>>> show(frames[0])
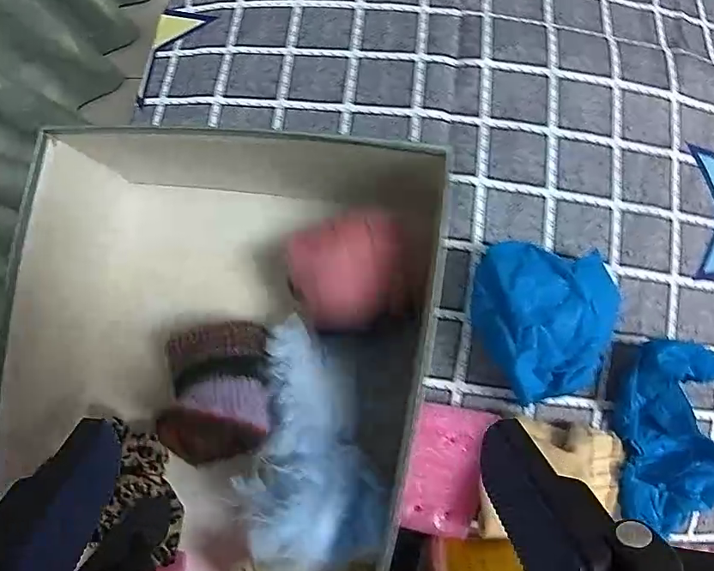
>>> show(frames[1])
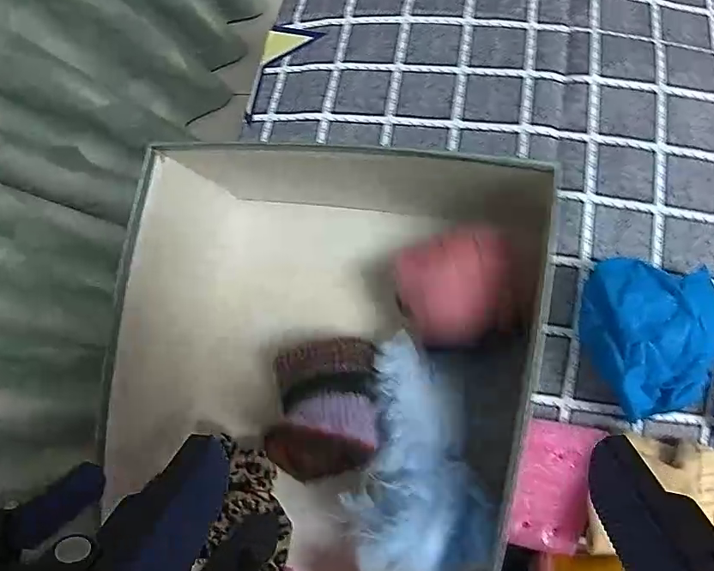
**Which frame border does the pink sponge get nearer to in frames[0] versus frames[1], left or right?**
left

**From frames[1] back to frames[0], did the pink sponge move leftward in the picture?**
yes

